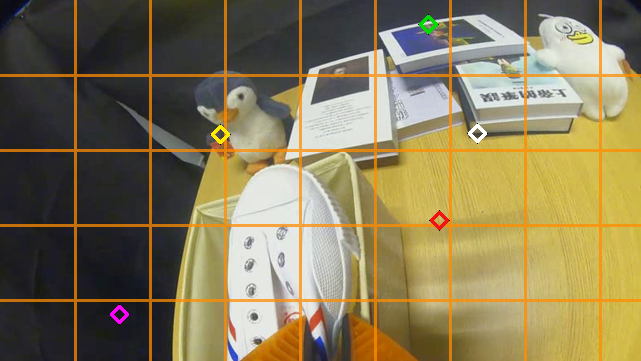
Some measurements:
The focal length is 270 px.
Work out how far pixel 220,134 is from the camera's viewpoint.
Around 50.5 centimeters
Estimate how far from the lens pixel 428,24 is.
Around 42.4 centimeters
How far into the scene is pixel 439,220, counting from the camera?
Around 32.2 centimeters
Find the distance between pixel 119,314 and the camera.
Around 59.4 centimeters
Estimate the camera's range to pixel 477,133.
Around 35.3 centimeters
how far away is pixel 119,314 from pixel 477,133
Around 109.9 centimeters
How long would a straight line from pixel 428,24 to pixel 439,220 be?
Around 44.3 centimeters
